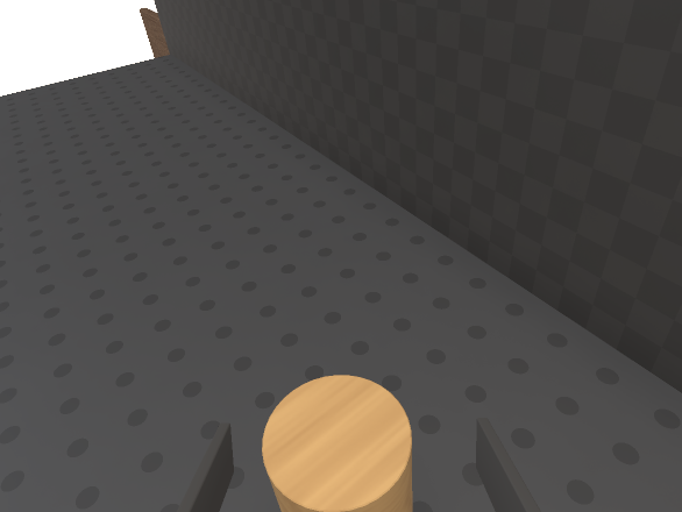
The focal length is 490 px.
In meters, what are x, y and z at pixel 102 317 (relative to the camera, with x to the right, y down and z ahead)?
(-0.190, 0.049, 0.386)

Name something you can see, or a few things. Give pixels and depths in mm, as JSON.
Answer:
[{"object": "cylinder", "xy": [341, 460], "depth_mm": 177}]

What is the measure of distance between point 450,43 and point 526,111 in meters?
0.075

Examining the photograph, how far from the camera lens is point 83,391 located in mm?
328

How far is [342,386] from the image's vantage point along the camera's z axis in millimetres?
202

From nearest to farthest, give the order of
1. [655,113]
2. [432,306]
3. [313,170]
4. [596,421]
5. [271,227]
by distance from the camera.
[655,113] < [596,421] < [432,306] < [271,227] < [313,170]

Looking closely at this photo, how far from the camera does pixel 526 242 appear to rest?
34.6cm

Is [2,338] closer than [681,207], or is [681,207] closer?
[681,207]

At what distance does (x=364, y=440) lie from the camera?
0.182 m

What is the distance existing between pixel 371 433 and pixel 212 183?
1.390 feet

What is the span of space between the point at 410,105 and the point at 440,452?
0.264m

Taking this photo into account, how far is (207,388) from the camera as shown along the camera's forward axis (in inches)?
12.62

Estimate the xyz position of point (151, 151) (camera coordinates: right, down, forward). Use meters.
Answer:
(-0.247, -0.136, 0.633)

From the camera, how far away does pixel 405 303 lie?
366mm

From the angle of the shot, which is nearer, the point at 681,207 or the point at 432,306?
the point at 681,207

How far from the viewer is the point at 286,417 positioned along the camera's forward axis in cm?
19.3

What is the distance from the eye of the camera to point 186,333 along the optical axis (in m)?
0.363

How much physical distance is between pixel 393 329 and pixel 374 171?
199 mm
